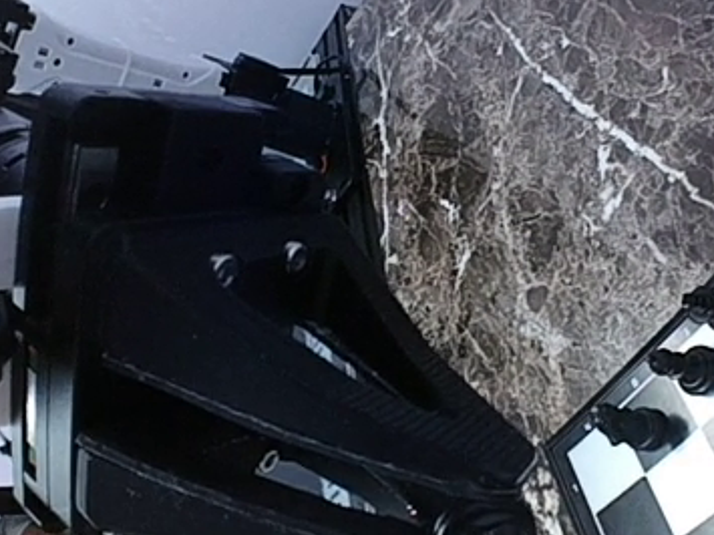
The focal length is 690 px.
How far from the spot at (568, 218) is the spot at (365, 73), in centimeters? Roughly is fine. Leave out the unit. 37
Camera distance of the spot at (365, 73), in centimeters? Roughly is fine. Leave out the unit. 67
How far does the camera sit from the spot at (381, 37), in centimeters? Roughly is fine. Leave out the unit. 65
